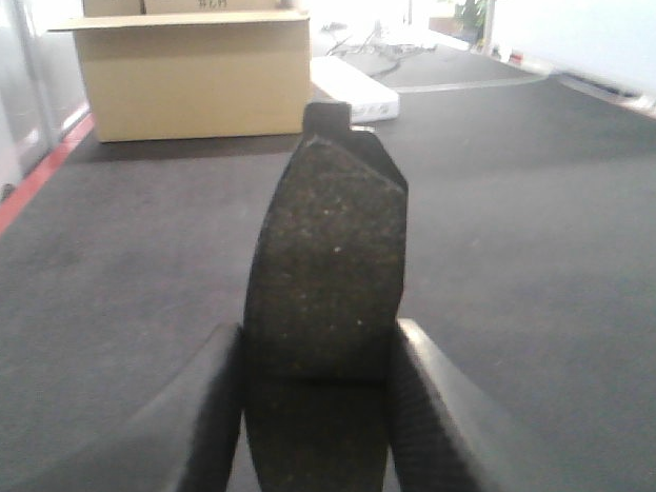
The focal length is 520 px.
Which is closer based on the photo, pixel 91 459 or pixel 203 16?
pixel 91 459

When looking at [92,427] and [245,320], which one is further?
[92,427]

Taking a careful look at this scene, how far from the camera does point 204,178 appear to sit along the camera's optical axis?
0.900 m

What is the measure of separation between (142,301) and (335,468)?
507mm

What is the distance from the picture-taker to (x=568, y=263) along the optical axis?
63.4 cm

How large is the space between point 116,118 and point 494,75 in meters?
1.086

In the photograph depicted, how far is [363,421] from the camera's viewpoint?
119 millimetres

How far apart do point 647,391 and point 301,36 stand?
0.843 m

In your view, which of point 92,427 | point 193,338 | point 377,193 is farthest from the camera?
point 193,338

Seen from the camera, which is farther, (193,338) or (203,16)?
(203,16)

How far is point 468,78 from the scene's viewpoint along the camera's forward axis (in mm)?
1539

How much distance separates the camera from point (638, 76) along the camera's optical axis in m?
1.263

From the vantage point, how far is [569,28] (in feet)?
4.856

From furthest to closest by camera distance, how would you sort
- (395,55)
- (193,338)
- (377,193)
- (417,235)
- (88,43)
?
(395,55) → (88,43) → (417,235) → (193,338) → (377,193)

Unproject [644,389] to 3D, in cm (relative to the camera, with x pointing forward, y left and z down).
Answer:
(46.0, -27.2, 12.3)

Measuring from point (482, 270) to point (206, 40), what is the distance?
70.7cm

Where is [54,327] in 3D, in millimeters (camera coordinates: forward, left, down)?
(545, 286, 84)

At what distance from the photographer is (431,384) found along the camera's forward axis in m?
0.093

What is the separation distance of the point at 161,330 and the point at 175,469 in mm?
499

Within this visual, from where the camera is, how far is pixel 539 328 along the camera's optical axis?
1.747ft

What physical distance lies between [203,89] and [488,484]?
3.519 ft

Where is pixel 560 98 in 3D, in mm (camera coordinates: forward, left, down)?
(1307, -580, -369)

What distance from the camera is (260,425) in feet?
0.392
